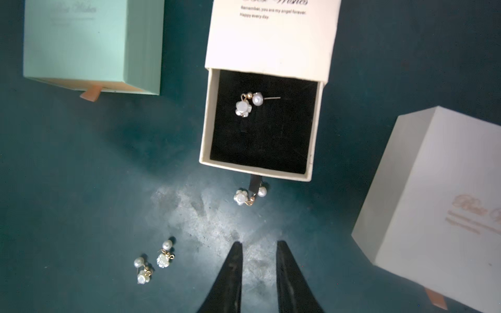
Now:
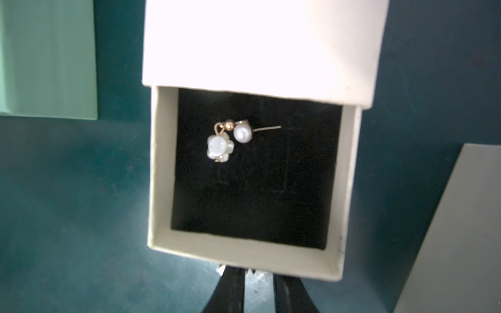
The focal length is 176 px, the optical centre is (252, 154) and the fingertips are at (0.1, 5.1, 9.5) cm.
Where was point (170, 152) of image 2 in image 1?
[213, 110]
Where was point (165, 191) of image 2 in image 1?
[209, 134]
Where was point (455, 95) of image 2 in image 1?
[392, 85]
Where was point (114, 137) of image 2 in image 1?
[169, 107]
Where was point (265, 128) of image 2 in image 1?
[271, 98]
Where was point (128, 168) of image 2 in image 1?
[177, 128]
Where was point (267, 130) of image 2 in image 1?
[272, 99]
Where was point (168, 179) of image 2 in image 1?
[211, 127]
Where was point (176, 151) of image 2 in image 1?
[216, 111]
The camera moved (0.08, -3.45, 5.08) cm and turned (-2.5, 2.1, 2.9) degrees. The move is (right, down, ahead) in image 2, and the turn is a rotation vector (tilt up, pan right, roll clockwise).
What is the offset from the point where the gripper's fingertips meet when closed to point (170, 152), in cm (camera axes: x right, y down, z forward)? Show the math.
Match in image 1: (213, 110)
Lens distortion: small, but non-square pixels can throw off triangulation
Depth by eye ≈ 8.1 cm
Right of the camera = (x − centre x) × depth / focal length = (170 − 252) × 8.1 / 176 = -3.8 cm
Down from the camera = (y − centre y) × depth / focal length = (152 − 154) × 8.1 / 176 = -0.1 cm
Offset = (right, down, depth) − fingertips = (-3.8, -0.1, 8.1) − (0.1, 5.1, 9.5) = (-3.9, -5.2, -1.4) cm
Between the fingers? no
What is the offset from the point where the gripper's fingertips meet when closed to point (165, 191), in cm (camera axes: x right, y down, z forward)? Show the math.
Match in image 1: (209, 134)
Lens distortion: small
With the camera's turn undone = (209, 134) rotated by (2.5, -2.1, -2.9) degrees = (201, 128)
Disparity in y = 128 − 191 = -63 px
Pixels from centre = 128 − 154 = -26 px
Depth = (focal length × move down − pixels from centre × move ahead) / disparity = (176 × (-3.45) − (-26) × 5.08) / (-63) = (-607.2 − (-132.08)) / (-63) = -475.12 / (-63) = 7.5 cm
Right of the camera = (x − centre x) × depth / focal length = (165 − 252) × 7.5 / 176 = -3.7 cm
Down from the camera = (y − centre y) × depth / focal length = (191 − 154) × 7.5 / 176 = 1.6 cm
Offset = (right, down, depth) − fingertips = (-3.7, 1.6, 7.5) − (0.1, 5.1, 9.5) = (-3.8, -3.5, -2.0) cm
Between the fingers? no
